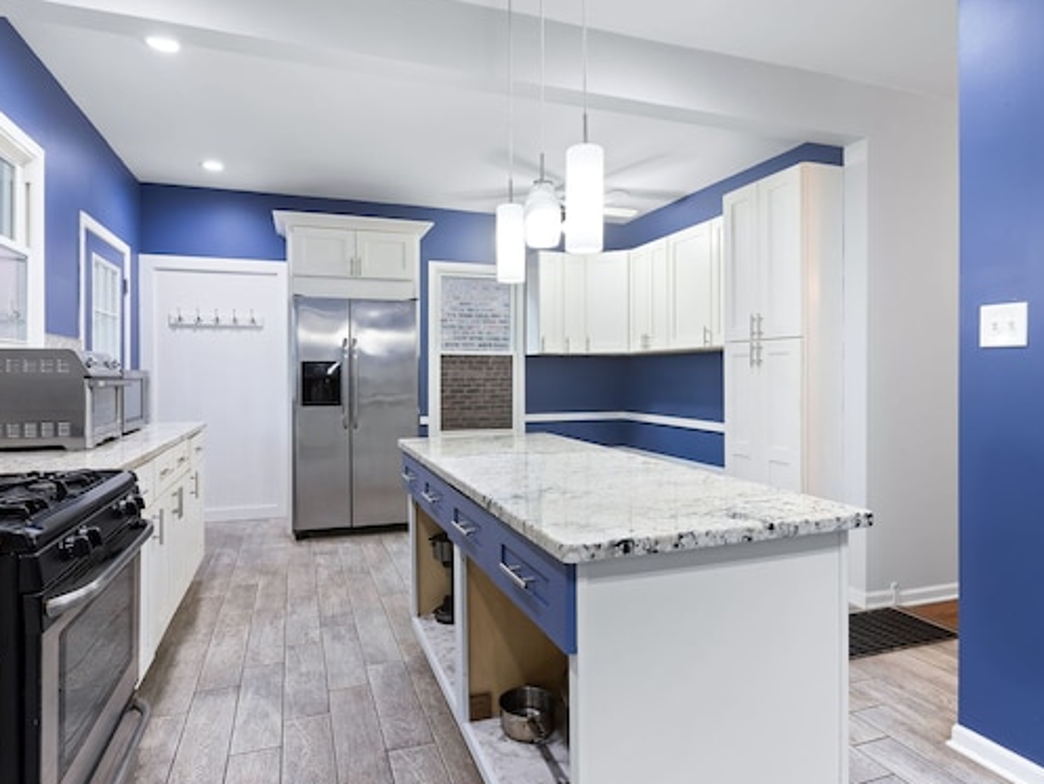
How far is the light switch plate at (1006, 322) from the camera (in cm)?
180.0
